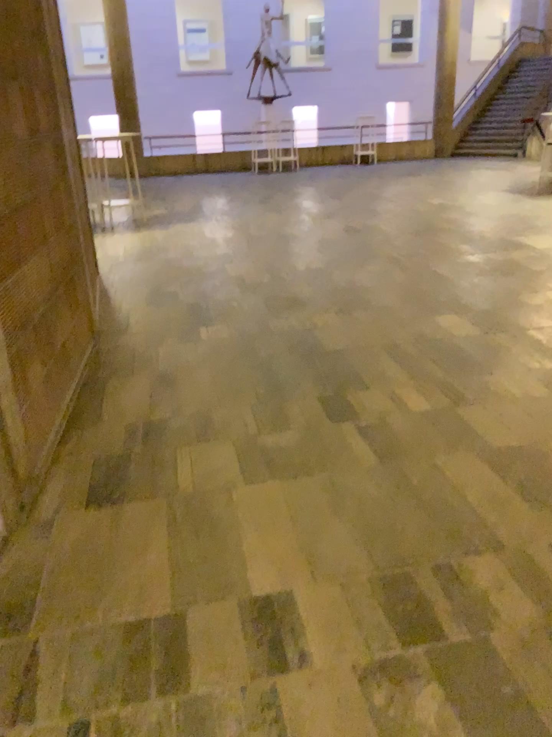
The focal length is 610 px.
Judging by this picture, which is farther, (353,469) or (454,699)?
(353,469)

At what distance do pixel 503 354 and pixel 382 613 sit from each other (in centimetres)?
226

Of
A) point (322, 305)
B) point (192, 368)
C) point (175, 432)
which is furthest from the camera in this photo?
point (322, 305)

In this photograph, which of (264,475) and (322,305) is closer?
(264,475)

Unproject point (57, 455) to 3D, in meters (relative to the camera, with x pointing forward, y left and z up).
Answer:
(2.77, 0.99, -0.43)

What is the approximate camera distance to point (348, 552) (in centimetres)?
207

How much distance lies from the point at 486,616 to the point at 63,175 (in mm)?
3326

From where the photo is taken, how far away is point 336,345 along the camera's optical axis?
3.87 metres

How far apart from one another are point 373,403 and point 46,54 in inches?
107

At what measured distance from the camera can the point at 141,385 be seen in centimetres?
346

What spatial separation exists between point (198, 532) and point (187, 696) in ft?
2.23

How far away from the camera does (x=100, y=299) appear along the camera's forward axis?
16.1 ft

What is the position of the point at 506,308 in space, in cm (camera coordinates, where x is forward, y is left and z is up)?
(445, -170, 38)

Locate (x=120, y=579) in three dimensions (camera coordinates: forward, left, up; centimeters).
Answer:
(201, 51, -72)

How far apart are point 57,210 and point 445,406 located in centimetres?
242

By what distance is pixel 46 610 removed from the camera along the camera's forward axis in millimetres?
1897

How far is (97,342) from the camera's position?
4.11 metres

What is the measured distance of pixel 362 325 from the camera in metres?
4.20

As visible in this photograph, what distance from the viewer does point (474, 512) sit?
88.1 inches

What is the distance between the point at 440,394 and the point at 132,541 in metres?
1.76

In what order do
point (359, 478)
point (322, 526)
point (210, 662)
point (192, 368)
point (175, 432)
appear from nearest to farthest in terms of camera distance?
1. point (210, 662)
2. point (322, 526)
3. point (359, 478)
4. point (175, 432)
5. point (192, 368)

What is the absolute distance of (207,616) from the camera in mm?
1835
